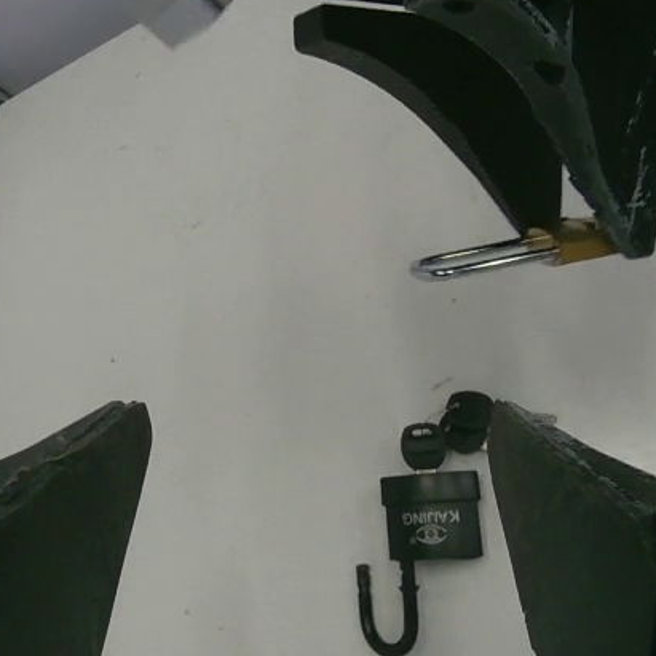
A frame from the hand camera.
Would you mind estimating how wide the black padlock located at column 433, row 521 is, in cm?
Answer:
5 cm
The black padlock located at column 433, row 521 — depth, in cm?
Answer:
35 cm
